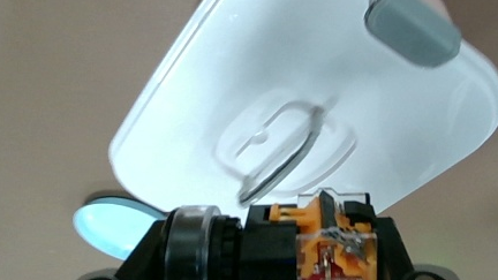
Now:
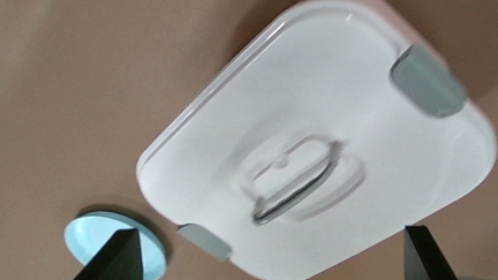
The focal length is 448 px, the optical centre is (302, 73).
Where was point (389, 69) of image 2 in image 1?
[363, 16]
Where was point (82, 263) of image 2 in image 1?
[98, 249]
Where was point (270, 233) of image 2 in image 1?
hidden
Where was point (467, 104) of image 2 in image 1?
[463, 47]
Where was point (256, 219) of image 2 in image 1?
[243, 200]
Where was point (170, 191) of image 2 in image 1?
[148, 179]
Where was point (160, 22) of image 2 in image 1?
out of view
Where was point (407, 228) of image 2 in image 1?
on the gripper
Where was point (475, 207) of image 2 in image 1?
[494, 155]
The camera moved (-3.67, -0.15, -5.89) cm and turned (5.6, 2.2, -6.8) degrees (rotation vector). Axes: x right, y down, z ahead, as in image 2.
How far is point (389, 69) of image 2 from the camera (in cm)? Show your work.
Same point in image 1: (363, 16)
Lens distortion: small
Corrected for the turn = (363, 16) rotated by (-5.6, -2.2, 6.8) degrees = (349, 67)
Shift in x = 349 - 389 = -40 px
Pixels from centre = 349 - 302 = 47 px
Depth = (focal length * move right - pixels from centre * move ahead) / shift = (448 * (-3.67) - 47 * (-5.89)) / (-40) = (-1644.16 - (-276.83)) / (-40) = -1367.33 / (-40) = 34.2 cm
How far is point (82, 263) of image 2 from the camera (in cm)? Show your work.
Same point in image 1: (98, 249)
Lens distortion: small
Corrected for the turn = (98, 249) rotated by (-5.6, -2.2, 6.8) degrees = (44, 277)
Shift in x = 44 - 82 = -38 px
Pixels from centre = 44 - 302 = -258 px
Depth = (focal length * move right - pixels from centre * move ahead) / shift = (448 * (-3.67) - (-258) * (-5.89)) / (-38) = (-1644.16 - 1519.62) / (-38) = -3163.78 / (-38) = 83.3 cm
